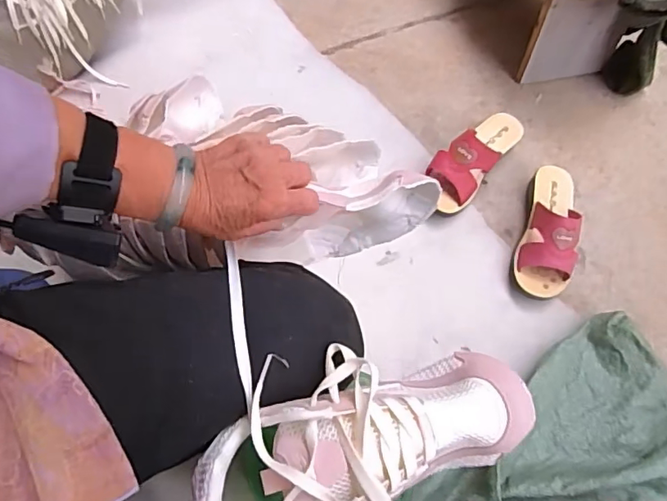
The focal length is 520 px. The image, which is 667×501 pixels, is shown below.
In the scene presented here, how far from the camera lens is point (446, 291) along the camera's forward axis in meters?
0.808

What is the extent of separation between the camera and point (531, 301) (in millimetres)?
808

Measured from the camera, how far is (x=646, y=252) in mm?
855

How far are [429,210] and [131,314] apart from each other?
0.309 meters

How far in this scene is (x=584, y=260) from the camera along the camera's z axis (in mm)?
838

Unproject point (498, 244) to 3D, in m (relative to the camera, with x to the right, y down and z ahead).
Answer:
(0.260, -0.009, 0.841)

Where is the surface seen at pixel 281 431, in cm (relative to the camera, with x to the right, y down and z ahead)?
(-3.7, 12.8, 36.5)

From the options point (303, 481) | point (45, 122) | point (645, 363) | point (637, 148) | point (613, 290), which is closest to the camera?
point (45, 122)

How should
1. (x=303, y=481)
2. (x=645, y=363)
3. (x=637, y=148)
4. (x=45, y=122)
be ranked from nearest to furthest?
1. (x=45, y=122)
2. (x=303, y=481)
3. (x=645, y=363)
4. (x=637, y=148)

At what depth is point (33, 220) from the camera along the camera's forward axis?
0.344 m

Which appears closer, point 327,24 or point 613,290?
point 613,290

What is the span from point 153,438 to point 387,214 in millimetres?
307

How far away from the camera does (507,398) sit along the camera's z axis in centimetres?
38.1

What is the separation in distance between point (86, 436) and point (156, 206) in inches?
6.09

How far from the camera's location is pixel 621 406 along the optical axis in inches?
28.40

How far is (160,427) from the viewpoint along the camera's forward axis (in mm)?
354

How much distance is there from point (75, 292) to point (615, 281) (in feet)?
2.536

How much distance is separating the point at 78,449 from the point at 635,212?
2.925ft

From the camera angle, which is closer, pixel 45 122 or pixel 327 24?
pixel 45 122

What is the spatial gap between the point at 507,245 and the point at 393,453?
0.559 m

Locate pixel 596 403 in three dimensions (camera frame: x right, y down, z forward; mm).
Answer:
(356, 209, 730)

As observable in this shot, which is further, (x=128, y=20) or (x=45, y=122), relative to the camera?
(x=128, y=20)

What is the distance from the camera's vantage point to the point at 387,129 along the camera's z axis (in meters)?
0.911
